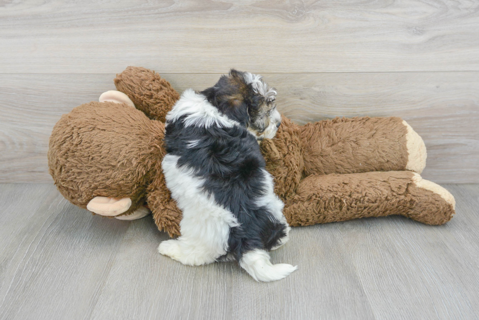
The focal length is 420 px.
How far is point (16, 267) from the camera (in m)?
0.619
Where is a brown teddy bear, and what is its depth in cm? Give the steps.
Location: (294, 158)
Endpoints: (51, 143), (453, 199)
Apparent size = √((453 − 51)² + (199 − 143)²) = 406 px
True size ≈ 63.7 cm
Distance from the camera = focal length × true size ÷ apparent size = 420 × 63.7 ÷ 406 = 65.9 cm
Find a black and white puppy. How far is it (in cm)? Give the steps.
Location: (226, 176)
Endpoints: (220, 78), (255, 279)
Apparent size = √((255 − 220)² + (279 − 78)²) = 204 px
True size ≈ 28.1 cm
Distance from the camera = focal length × true size ÷ apparent size = 420 × 28.1 ÷ 204 = 57.9 cm
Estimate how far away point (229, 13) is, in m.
0.675
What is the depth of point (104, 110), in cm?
64.0
